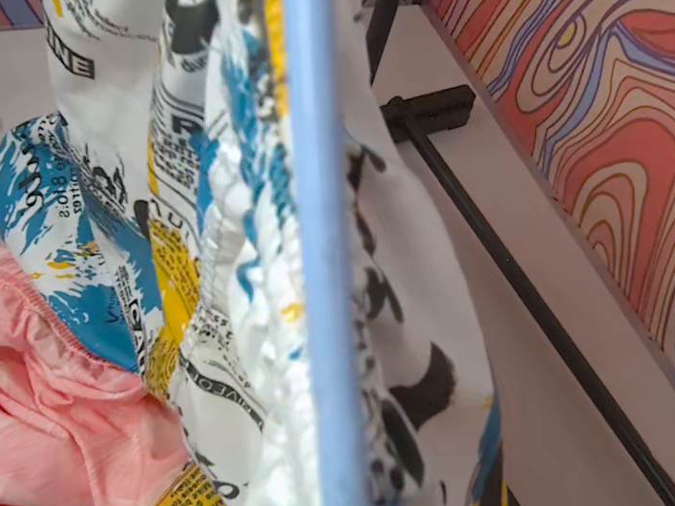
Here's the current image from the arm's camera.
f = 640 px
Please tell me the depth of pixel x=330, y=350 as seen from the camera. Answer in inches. 2.6
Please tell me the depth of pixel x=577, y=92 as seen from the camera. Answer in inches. 30.7
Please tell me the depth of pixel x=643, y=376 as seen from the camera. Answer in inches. 26.9
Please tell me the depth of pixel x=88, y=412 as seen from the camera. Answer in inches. 16.5
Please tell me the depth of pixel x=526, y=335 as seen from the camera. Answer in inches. 26.5
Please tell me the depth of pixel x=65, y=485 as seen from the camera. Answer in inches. 15.6
